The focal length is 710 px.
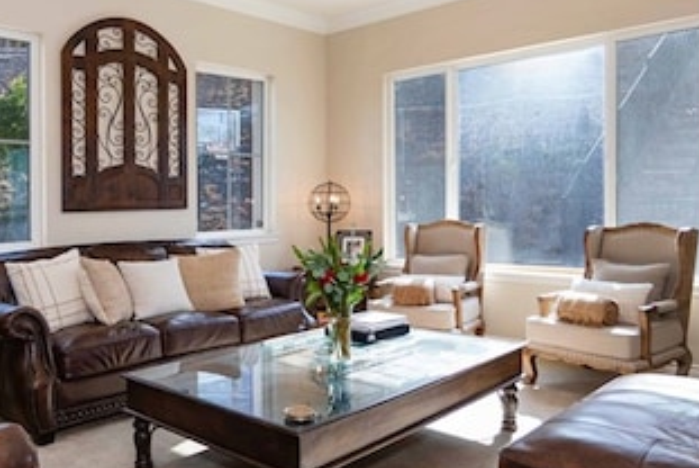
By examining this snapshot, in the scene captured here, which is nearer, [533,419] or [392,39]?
[533,419]

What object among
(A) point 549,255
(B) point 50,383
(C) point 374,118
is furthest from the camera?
(C) point 374,118

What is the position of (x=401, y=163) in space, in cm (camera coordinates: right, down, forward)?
(46, -64, 670)

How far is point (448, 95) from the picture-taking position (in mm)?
6321

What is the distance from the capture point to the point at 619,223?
212 inches

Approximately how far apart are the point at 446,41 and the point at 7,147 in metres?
3.62

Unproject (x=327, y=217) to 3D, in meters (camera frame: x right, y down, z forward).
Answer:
(-0.23, -0.15, 6.89)

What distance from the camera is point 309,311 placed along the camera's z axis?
17.9ft

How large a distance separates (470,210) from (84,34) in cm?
336

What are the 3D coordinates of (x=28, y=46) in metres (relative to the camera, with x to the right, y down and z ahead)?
(-2.19, -1.26, 4.80)

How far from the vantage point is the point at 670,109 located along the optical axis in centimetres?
517

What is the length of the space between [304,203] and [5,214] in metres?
2.90

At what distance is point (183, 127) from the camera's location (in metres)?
5.69

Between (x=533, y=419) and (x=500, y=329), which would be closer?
(x=533, y=419)

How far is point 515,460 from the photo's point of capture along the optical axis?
2.09 meters

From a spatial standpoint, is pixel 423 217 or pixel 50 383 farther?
pixel 423 217

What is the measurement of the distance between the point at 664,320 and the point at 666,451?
260 cm

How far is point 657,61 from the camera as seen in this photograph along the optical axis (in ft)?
17.2

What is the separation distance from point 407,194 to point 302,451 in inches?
176

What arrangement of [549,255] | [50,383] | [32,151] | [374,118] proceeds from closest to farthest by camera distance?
[50,383]
[32,151]
[549,255]
[374,118]

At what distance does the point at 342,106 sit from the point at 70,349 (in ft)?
13.5

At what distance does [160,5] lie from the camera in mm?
5566

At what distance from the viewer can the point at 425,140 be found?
257 inches
